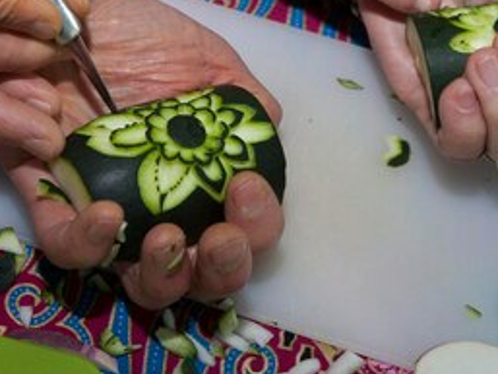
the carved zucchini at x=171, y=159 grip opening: 6.2 cm.
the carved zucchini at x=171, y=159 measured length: 9.3 cm.
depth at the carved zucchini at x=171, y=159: 77.8 cm.
